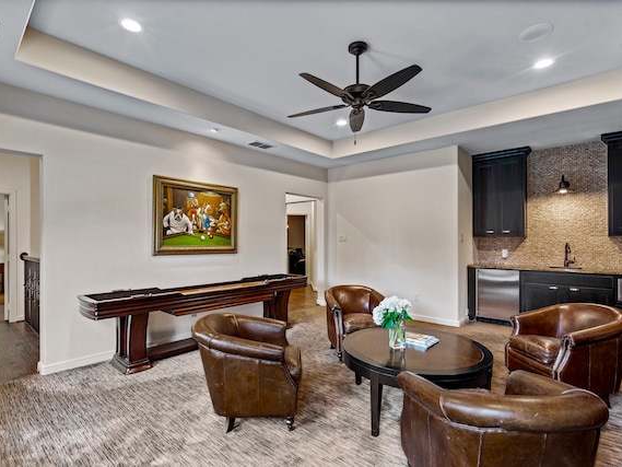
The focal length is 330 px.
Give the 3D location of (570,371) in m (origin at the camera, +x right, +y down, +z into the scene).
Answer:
(2.06, 1.10, 2.64)

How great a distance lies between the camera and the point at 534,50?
10.3ft

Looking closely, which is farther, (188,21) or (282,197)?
(282,197)

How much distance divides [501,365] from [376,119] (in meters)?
3.61

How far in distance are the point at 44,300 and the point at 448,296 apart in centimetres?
540

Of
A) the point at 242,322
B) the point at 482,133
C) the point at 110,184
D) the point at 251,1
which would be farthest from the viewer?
the point at 482,133

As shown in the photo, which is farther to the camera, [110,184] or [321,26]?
[110,184]

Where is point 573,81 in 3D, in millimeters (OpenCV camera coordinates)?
(2951, -1709, 3740)

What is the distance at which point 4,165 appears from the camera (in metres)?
5.28

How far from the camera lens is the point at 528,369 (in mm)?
2970

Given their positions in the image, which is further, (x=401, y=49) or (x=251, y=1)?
(x=401, y=49)

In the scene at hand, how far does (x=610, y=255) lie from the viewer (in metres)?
4.94

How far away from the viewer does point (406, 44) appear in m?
3.06

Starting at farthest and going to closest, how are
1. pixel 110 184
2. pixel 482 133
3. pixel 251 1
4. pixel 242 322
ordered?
pixel 482 133 > pixel 110 184 > pixel 242 322 > pixel 251 1

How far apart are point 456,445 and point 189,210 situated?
4.12 meters

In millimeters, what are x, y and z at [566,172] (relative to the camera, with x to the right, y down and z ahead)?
(4096, -980, 5325)

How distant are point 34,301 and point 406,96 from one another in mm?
5912

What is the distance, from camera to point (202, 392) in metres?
3.07

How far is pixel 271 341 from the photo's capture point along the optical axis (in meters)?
2.94

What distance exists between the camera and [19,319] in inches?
216

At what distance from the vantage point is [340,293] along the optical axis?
4.30 metres

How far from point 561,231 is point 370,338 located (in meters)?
4.29

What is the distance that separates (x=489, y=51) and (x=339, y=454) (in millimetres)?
3667
